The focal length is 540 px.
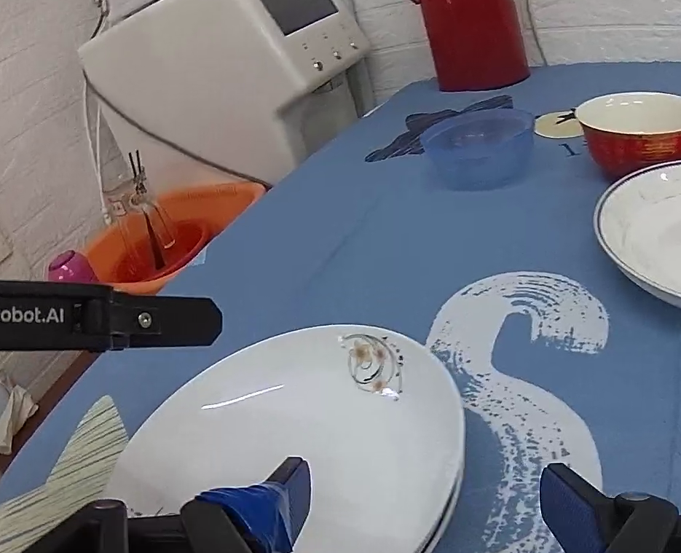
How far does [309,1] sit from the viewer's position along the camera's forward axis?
787 millimetres

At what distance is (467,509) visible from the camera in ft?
0.676

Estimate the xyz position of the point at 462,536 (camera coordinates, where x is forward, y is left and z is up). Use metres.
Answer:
(0.198, -0.047, -0.105)

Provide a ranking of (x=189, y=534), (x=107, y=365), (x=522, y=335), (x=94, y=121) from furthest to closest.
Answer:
(x=94, y=121), (x=107, y=365), (x=522, y=335), (x=189, y=534)

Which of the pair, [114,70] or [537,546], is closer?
[537,546]

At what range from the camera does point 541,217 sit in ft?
1.268

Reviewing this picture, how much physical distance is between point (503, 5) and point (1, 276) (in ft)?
3.114

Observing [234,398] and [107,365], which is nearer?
[234,398]

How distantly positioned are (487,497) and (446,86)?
67.5cm

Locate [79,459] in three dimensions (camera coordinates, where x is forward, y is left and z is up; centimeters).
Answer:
(33.1, 18.5, -11.9)

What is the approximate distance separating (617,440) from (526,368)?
6.7 centimetres

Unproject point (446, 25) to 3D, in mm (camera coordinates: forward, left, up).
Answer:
(709, -138, 361)

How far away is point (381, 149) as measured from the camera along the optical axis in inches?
24.34

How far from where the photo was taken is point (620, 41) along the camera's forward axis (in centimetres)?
69.1

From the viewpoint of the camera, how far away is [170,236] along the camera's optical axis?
2.872 ft

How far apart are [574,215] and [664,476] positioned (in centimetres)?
23.1

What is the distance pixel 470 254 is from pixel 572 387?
146 millimetres

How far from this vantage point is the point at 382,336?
0.243 m

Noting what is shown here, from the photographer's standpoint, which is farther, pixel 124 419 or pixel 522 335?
pixel 124 419

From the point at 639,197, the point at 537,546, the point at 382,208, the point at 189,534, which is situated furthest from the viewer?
the point at 382,208

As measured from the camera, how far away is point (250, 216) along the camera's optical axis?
0.568m

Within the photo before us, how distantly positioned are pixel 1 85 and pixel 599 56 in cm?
104.0

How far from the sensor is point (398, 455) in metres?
0.210
